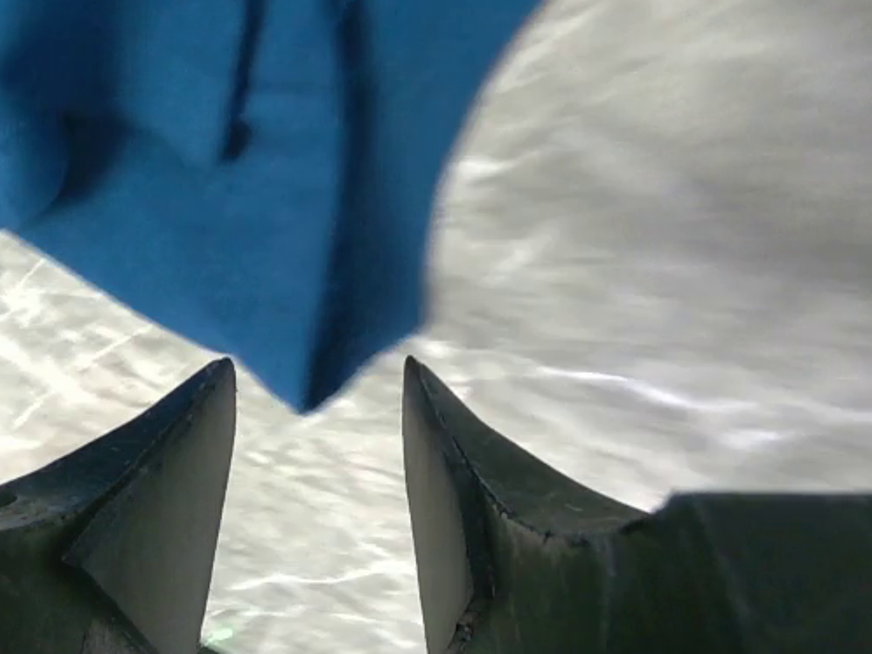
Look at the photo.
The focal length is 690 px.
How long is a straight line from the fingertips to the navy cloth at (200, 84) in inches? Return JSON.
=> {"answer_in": 3.2}
